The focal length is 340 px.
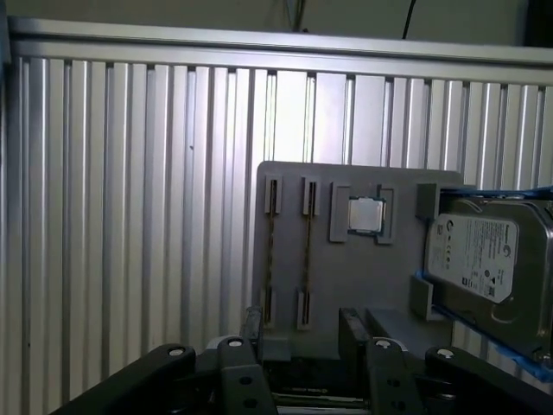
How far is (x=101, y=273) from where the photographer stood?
339 millimetres

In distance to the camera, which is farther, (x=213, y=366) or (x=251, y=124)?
(x=251, y=124)

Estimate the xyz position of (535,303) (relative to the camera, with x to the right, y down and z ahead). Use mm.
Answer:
(158, 57, 207)

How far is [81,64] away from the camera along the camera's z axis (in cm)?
32.8

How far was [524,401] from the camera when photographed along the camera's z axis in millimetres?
82

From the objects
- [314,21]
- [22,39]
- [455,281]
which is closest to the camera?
[455,281]

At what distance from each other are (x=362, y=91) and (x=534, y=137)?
0.19 metres

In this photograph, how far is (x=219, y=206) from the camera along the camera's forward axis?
34.0 centimetres

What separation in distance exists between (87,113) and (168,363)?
0.31m

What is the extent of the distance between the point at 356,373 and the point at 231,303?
0.25 metres

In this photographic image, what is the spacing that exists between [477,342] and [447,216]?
16.1cm

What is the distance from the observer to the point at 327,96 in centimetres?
33.8

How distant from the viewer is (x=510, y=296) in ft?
0.74

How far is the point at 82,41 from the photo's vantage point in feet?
1.07

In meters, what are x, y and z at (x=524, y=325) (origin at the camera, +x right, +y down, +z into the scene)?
(0.157, 0.072, 0.215)

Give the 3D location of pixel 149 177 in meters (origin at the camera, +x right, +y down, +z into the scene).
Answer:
(-0.127, -0.034, 0.336)

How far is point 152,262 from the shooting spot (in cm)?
34.1

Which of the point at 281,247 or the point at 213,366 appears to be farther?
the point at 281,247

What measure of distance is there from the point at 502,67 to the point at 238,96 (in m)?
0.27

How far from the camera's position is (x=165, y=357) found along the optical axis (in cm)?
9.8

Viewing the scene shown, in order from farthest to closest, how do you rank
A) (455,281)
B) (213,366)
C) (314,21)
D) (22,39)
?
(314,21) > (22,39) > (455,281) > (213,366)

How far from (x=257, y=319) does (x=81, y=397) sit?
0.07 m
